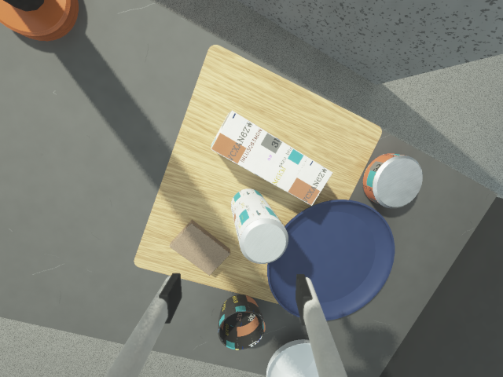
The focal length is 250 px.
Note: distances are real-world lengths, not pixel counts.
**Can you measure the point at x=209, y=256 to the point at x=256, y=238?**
15 cm

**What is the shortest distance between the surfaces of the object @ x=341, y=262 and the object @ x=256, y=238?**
4 cm

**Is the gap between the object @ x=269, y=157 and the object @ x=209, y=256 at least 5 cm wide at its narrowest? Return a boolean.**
True

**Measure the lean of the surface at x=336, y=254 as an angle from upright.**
90°

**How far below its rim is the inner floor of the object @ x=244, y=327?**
4 cm

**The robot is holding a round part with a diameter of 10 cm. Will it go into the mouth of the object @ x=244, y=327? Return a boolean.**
False

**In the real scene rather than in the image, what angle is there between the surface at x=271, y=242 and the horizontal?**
0°

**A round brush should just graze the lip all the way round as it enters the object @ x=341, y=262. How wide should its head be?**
22 cm

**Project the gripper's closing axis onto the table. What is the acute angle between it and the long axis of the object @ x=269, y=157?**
31°

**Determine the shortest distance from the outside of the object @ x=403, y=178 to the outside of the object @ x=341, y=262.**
1 cm

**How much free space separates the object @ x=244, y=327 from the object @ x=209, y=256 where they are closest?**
6 cm

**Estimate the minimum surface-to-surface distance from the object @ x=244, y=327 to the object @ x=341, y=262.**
3 cm

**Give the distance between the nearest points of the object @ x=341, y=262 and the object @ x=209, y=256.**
6 cm

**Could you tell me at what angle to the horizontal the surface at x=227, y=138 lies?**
0°

